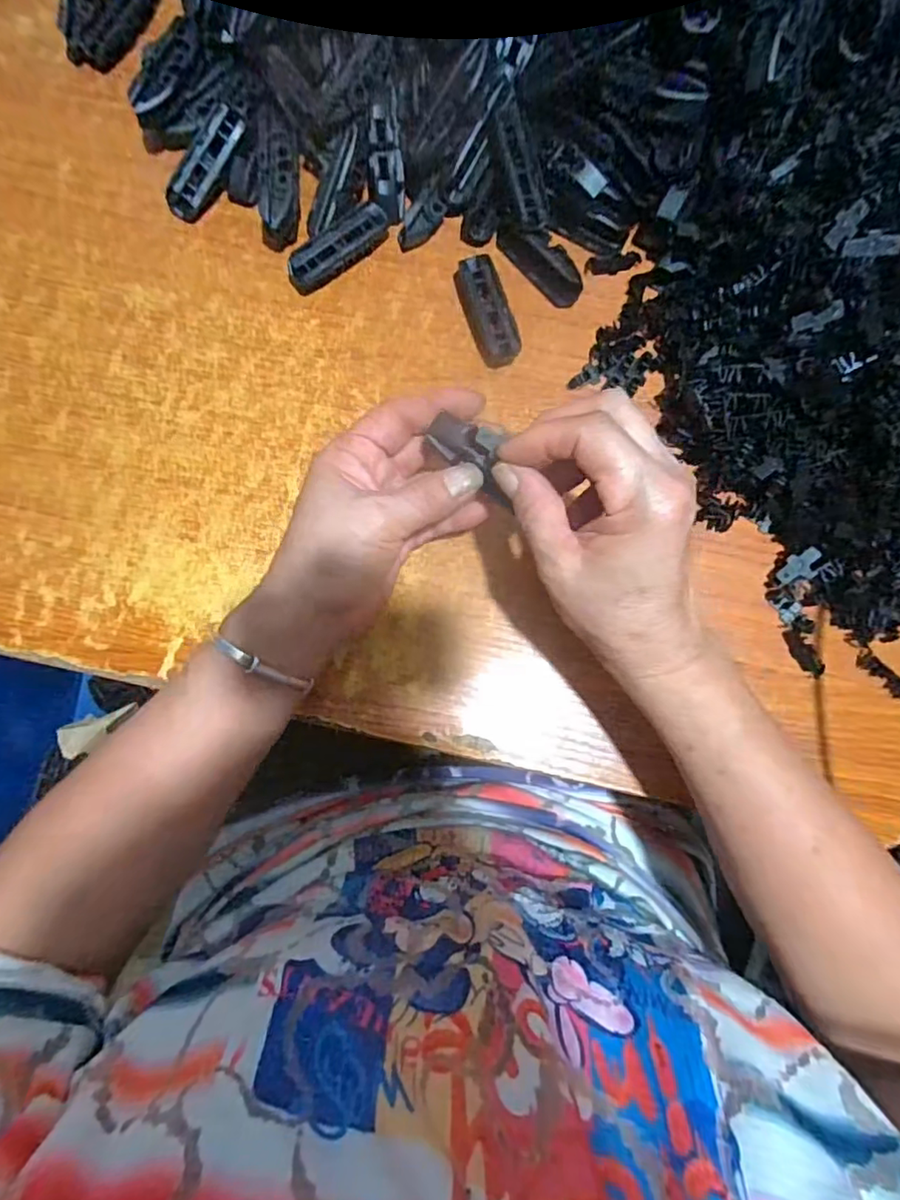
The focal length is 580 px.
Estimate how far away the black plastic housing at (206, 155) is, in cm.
38.0
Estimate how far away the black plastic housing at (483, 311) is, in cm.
37.8
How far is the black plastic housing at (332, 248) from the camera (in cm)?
38.2
